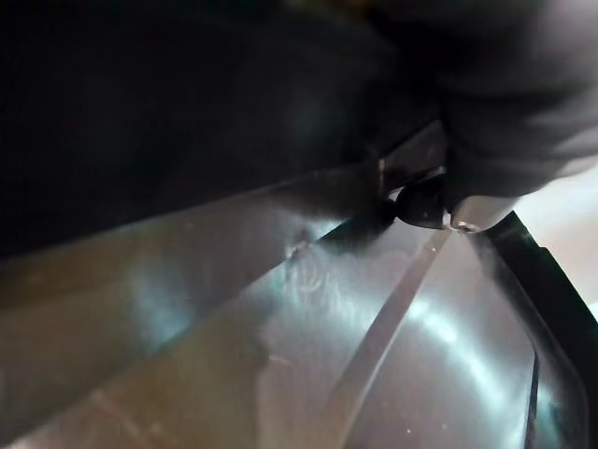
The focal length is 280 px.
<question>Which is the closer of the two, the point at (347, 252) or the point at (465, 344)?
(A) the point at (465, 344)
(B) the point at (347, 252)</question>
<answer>B</answer>
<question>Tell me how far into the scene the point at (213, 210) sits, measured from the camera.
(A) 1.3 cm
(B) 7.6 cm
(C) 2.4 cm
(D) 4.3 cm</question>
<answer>B</answer>
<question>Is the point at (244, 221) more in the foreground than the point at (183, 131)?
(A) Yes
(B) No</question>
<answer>B</answer>
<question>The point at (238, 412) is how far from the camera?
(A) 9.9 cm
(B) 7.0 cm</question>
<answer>B</answer>
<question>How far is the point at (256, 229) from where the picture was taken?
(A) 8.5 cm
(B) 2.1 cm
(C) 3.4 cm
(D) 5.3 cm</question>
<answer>A</answer>
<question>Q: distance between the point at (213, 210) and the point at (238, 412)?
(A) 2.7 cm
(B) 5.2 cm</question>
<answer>B</answer>
